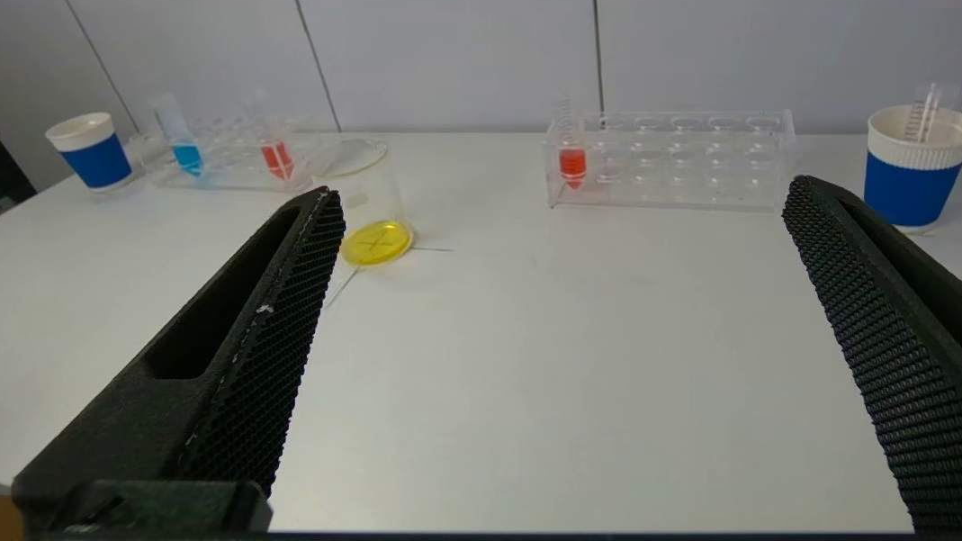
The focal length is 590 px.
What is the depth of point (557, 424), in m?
0.395
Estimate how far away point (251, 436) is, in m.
0.083
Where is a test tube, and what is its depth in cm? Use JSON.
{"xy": [168, 114], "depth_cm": 73.0}
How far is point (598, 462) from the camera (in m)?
0.366
